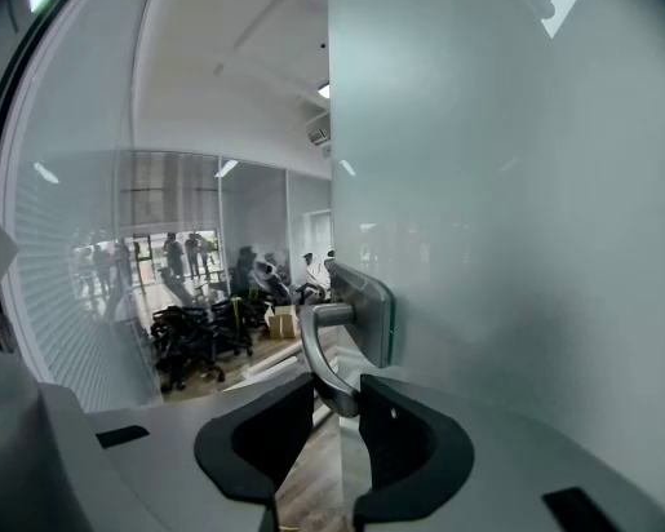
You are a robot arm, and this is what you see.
**Question:** what is the distance from camera to the spot at (x=265, y=278) minus the distance to the spot at (x=284, y=323)
A) 0.36 m
B) 0.78 m
**Answer:** A)

**Question:** What's the distance from my viewpoint to the spot at (x=222, y=280)?
A) 2.51 m
B) 1.40 m
**Answer:** A)

**Question:** If I'm looking through this camera, how far away is the spot at (x=320, y=425)?
A) 0.95 m
B) 0.56 m
**Answer:** A)

**Question:** The spot at (x=273, y=133) — depth?
A) 8.85 m
B) 1.56 m
C) 4.96 m
D) 2.78 m
**Answer:** D)

**Question:** how far behind the spot at (x=162, y=351), depth-wise, is the spot at (x=279, y=230)?
A) 0.41 m
B) 1.03 m
C) 1.62 m
D) 0.65 m
**Answer:** C)

**Question:** Give me the direct distance from the spot at (x=273, y=133) to the spot at (x=284, y=323).
A) 4.46 m
B) 10.53 m
C) 6.85 m
D) 2.90 m
**Answer:** D)

**Question:** How much distance lies between the spot at (x=222, y=280) and the spot at (x=279, y=230), point to point?
A) 1.22 m
B) 2.67 m
**Answer:** A)

